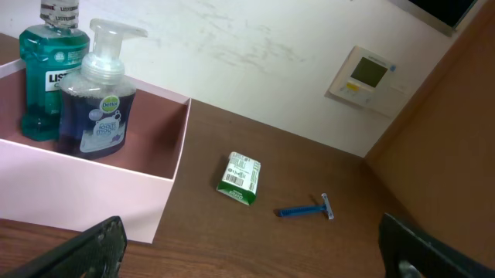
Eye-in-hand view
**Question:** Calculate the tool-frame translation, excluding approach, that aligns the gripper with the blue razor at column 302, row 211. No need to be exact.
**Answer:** right: 9 centimetres, down: 20 centimetres

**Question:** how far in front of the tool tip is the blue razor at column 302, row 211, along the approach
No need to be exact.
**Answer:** 25 centimetres

